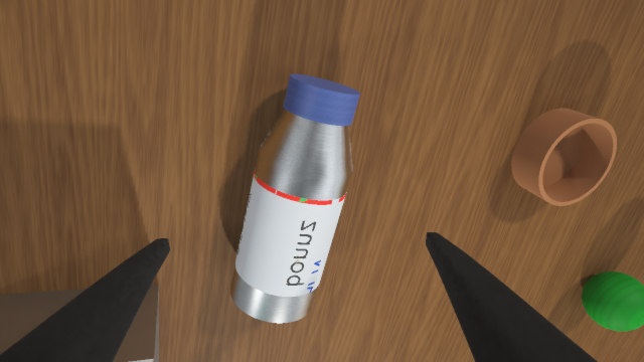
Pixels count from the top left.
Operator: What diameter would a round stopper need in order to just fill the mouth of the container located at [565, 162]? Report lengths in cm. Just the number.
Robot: 4.8
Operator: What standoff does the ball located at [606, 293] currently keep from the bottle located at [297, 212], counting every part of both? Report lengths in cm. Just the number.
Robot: 22.3
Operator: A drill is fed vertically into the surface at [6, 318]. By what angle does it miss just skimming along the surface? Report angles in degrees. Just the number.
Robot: 0
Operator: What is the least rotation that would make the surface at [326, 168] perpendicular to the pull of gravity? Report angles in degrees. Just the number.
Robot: 22
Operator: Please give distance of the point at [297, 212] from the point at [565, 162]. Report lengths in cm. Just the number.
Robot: 18.8
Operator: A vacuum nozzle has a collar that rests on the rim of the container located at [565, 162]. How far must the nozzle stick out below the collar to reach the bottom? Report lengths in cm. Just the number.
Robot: 2.0
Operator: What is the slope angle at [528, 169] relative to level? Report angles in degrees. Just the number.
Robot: 90
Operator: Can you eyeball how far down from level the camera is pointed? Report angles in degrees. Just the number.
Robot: 59
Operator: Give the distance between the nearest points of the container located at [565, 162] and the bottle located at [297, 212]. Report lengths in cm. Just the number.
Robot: 11.3
